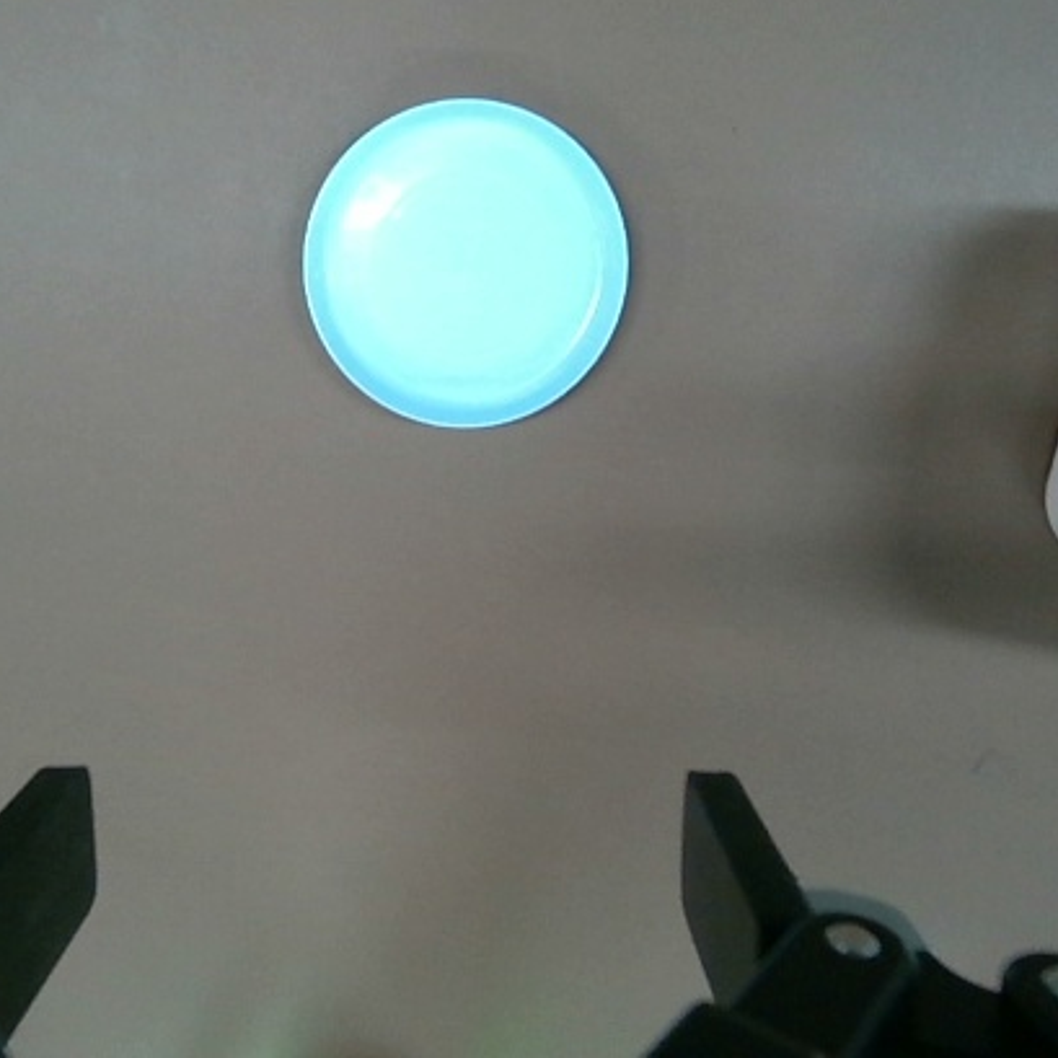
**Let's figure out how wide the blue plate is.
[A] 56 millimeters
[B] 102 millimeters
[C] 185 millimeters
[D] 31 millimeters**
C

